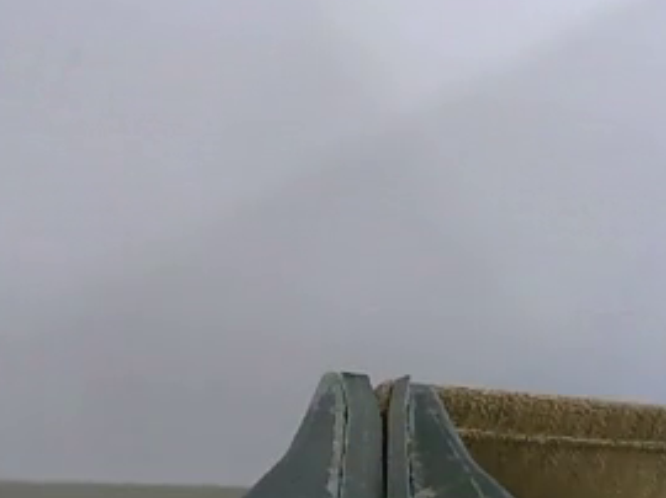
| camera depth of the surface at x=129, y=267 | 76.4 cm. |
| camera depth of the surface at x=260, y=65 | 70.9 cm. |
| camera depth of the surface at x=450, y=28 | 73.3 cm. |
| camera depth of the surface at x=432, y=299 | 86.5 cm. |
